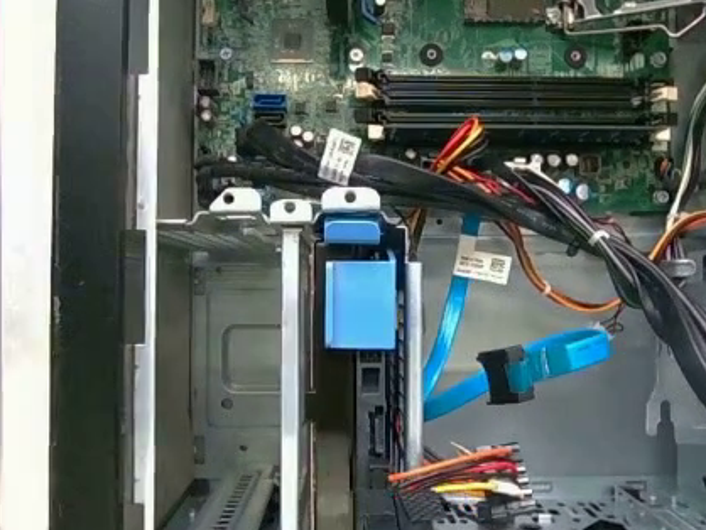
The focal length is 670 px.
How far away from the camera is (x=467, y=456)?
0.677 ft

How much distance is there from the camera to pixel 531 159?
0.333 m

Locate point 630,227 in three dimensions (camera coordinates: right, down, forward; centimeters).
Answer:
(14.6, -2.0, 35.2)

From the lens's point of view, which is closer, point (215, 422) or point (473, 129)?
point (473, 129)

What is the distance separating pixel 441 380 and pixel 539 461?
0.068m

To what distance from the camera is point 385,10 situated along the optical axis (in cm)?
34.6

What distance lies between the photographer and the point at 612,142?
34.5 centimetres

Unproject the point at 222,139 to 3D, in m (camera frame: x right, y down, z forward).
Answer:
(-0.067, -0.064, 0.341)

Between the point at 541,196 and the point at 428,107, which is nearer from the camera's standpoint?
the point at 541,196

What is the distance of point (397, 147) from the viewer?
13.43 inches

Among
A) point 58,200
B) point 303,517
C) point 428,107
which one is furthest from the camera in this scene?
point 428,107

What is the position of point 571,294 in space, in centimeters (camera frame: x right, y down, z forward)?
(11.5, 1.6, 35.4)

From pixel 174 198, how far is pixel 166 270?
32mm

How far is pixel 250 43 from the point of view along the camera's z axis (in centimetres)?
34.3

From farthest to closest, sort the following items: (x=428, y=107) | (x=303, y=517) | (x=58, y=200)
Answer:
(x=428, y=107) > (x=303, y=517) > (x=58, y=200)

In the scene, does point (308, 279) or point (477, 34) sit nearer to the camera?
point (308, 279)

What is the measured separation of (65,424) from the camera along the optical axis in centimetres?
18.0

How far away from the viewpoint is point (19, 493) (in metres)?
0.354

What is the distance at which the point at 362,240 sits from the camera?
0.645 feet

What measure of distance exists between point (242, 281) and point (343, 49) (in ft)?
0.430

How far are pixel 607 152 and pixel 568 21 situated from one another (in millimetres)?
71

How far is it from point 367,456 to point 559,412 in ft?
0.617
